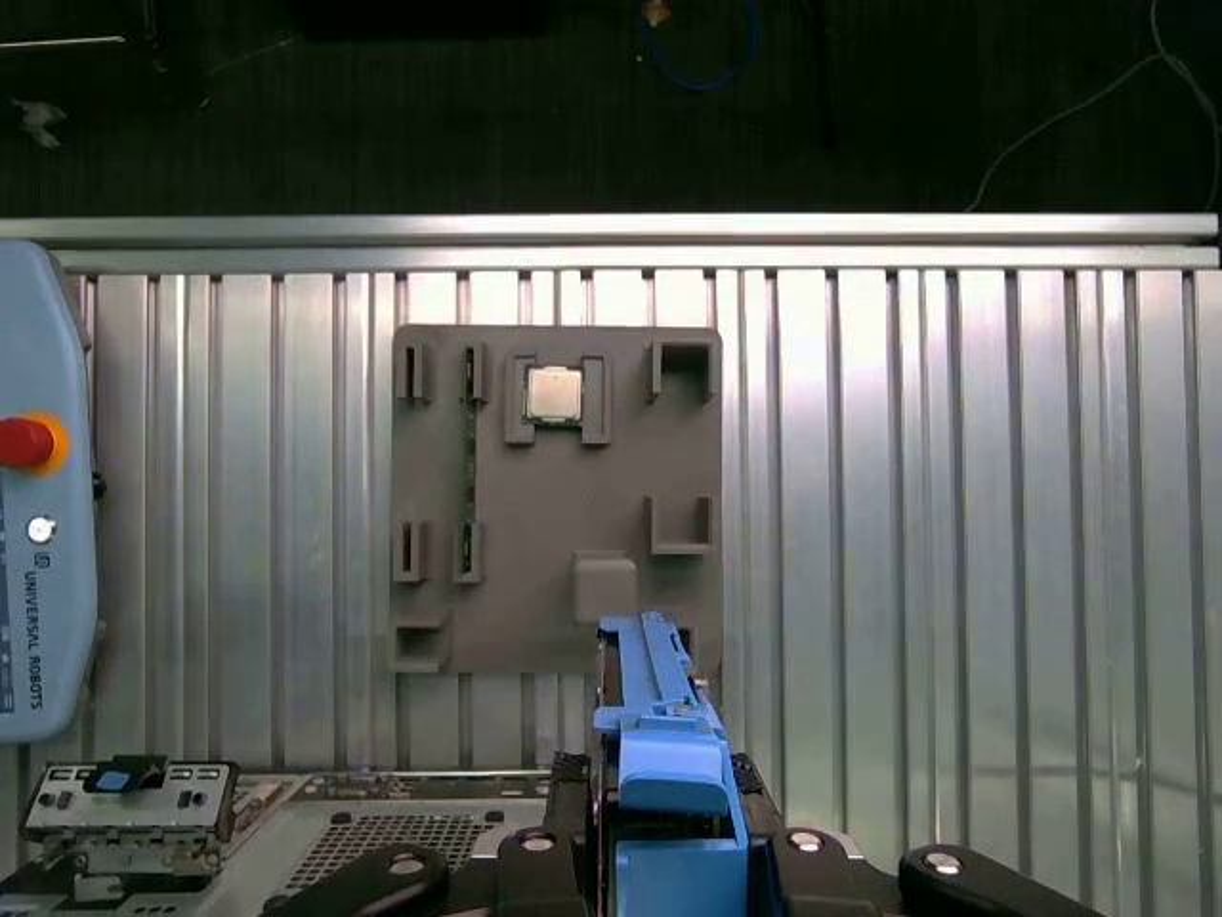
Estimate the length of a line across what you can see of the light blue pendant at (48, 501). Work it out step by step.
True span ≈ 28.1 cm
Endpoints: (48, 255), (48, 738)
Span in pixels = 738 - 255 = 483 px
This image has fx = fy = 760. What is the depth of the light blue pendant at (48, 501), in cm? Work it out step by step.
Depth = focal length * true span / span in pixels = 760 * 28.1 / 483 = 44.2 cm
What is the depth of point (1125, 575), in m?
0.486
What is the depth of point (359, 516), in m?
0.476
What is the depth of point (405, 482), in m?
0.469
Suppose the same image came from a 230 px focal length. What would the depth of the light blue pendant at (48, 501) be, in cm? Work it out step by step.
Depth = focal length * true span / span in pixels = 230 * 28.1 / 483 = 13.4 cm
